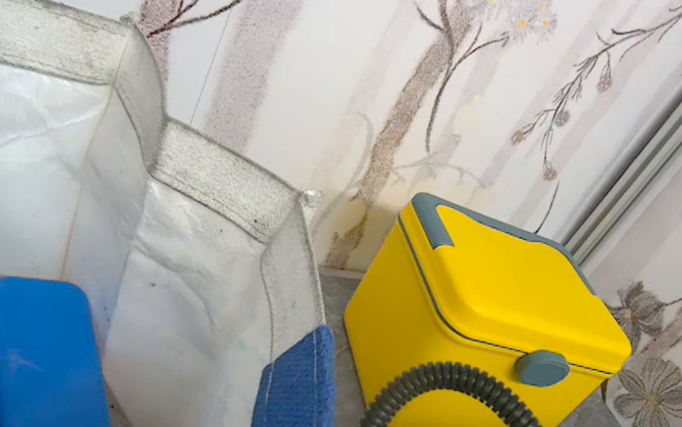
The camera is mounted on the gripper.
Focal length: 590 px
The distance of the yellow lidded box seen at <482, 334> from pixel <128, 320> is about 25.2 cm.
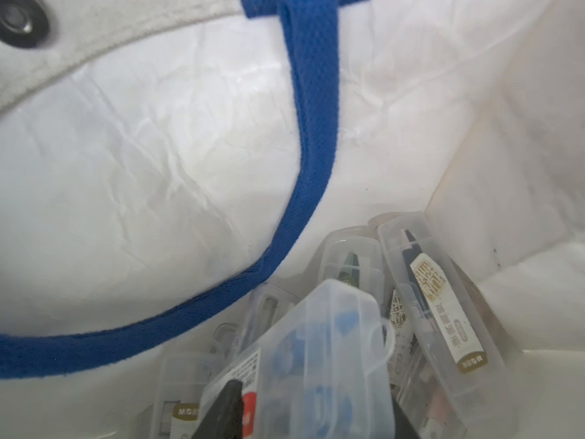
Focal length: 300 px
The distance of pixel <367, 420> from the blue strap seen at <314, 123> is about 9.4 cm.
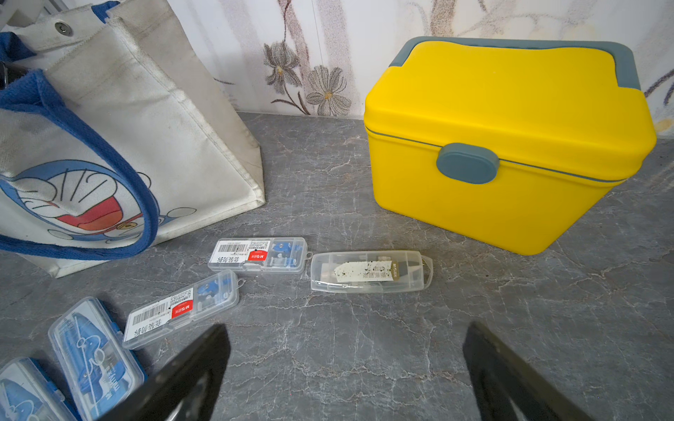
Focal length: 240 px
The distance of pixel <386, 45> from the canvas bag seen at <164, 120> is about 33.5 cm.
